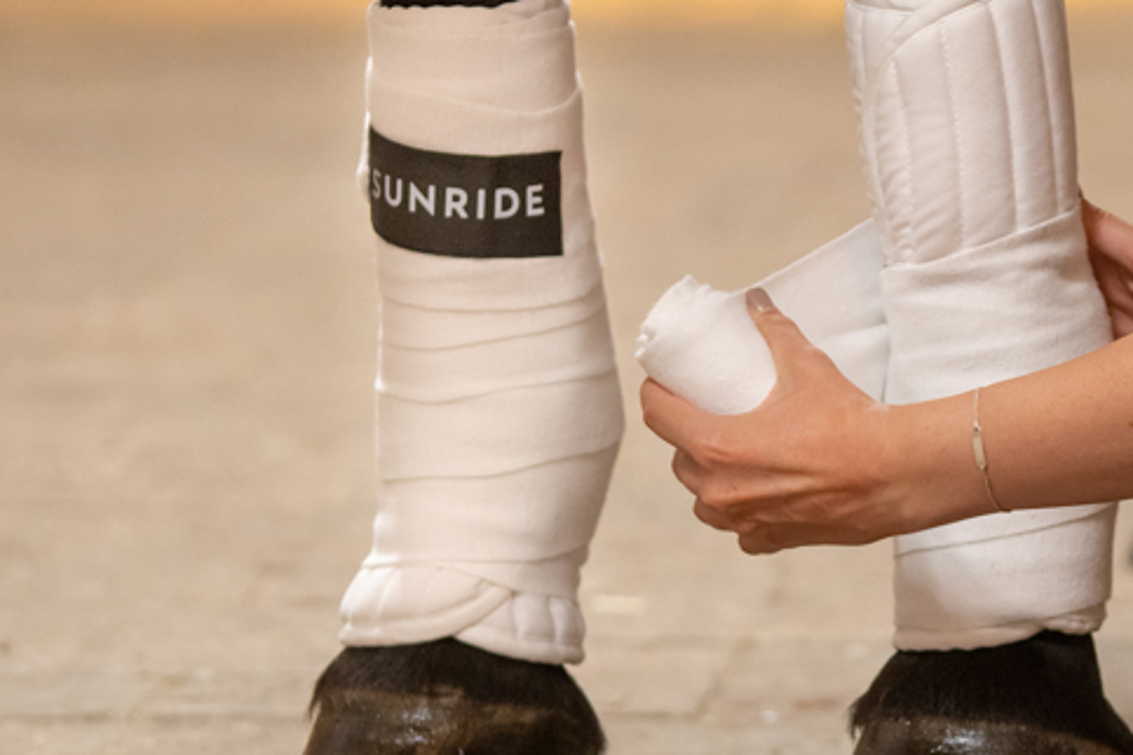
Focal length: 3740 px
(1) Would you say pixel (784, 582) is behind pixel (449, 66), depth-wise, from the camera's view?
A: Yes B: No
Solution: A
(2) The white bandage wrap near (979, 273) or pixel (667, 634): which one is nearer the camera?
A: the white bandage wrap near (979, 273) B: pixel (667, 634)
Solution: A
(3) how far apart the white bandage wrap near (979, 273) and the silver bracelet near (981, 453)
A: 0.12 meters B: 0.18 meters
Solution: A
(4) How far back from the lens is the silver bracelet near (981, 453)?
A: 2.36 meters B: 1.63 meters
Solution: B
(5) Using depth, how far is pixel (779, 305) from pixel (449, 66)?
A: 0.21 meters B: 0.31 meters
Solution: A
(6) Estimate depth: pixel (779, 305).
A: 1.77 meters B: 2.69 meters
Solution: A
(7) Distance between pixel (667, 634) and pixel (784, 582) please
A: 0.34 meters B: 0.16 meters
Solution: B
